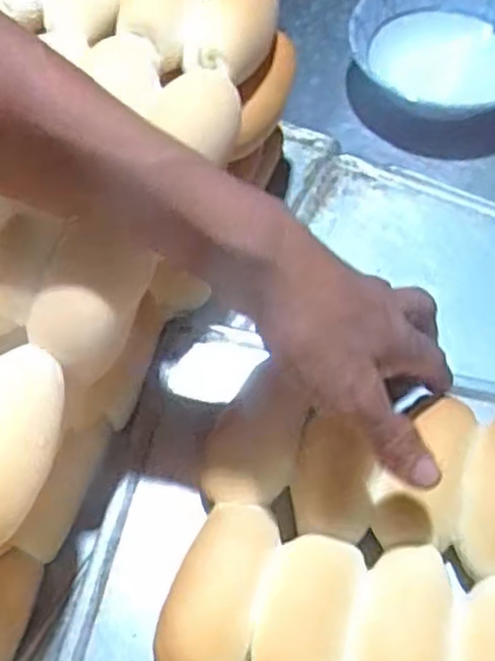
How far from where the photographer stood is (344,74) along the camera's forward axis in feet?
1.845

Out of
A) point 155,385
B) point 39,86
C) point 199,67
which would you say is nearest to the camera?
point 39,86

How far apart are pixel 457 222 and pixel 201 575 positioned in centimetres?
28.0

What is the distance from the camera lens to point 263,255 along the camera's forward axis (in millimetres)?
278

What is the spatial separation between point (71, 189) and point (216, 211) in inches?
2.40

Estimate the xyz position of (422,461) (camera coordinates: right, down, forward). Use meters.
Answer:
(0.078, 0.059, 0.322)

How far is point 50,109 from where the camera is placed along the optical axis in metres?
0.255

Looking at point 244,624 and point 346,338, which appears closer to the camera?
point 346,338

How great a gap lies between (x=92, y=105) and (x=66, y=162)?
0.93 inches

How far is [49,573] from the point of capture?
385 mm

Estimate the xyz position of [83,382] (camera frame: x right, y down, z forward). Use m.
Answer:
(-0.083, 0.026, 0.350)

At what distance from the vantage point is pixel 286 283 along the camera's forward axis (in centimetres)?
28.2

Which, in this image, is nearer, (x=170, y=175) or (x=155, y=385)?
(x=170, y=175)

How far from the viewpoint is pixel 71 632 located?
359mm

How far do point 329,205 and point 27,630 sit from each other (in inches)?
12.62

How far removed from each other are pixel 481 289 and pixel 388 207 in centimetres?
8.3

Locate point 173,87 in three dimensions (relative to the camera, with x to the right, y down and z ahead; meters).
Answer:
(-0.038, -0.124, 0.364)

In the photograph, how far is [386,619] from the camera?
13.50 inches

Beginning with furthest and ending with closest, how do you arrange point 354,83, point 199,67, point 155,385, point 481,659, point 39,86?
point 354,83, point 155,385, point 199,67, point 481,659, point 39,86

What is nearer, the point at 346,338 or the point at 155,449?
the point at 346,338

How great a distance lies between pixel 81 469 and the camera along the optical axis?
0.388 metres

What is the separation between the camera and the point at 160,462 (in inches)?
15.55

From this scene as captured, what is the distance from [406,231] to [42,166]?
27.3 cm
